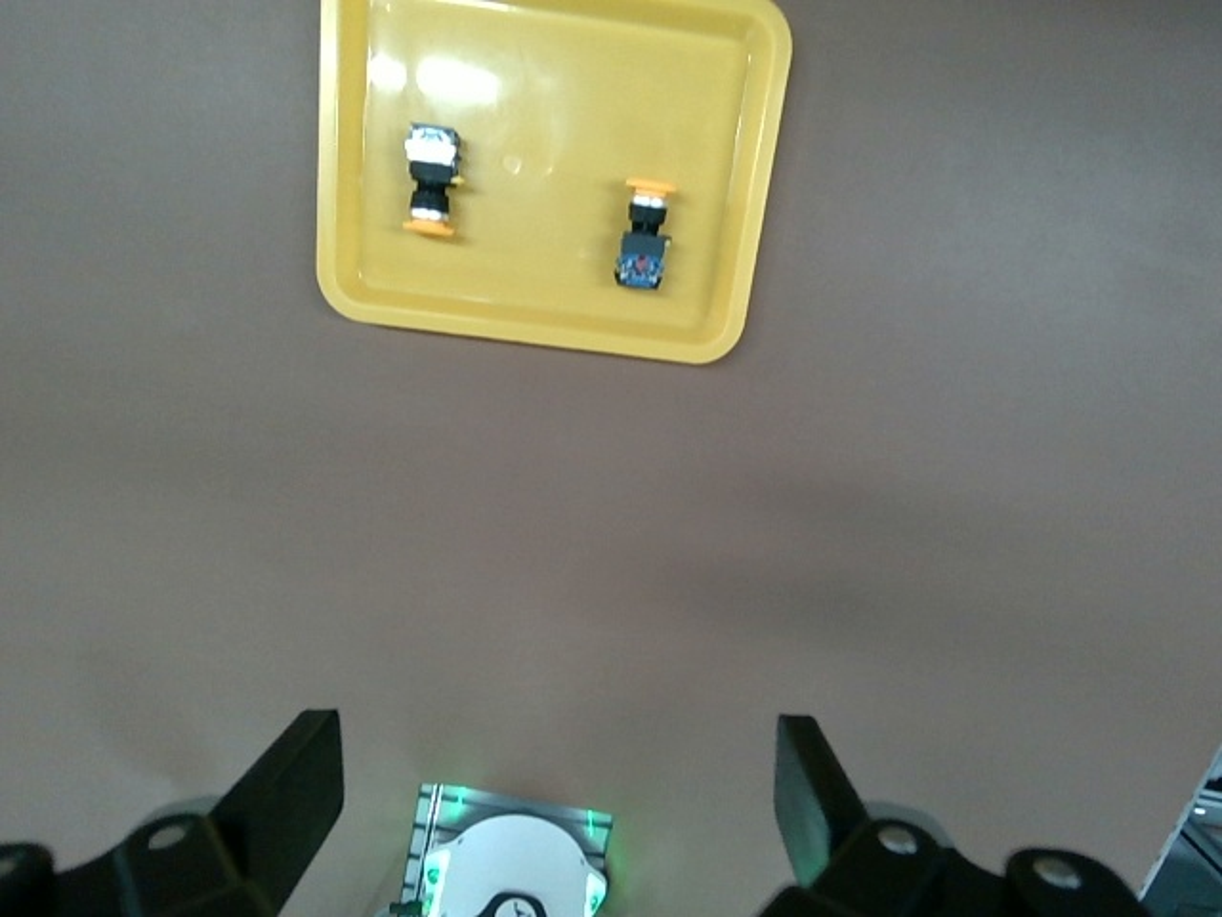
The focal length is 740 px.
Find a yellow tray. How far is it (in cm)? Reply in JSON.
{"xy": [569, 96], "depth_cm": 55.9}
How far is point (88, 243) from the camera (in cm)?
58.1
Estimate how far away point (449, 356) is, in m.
0.612
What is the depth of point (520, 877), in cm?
67.7
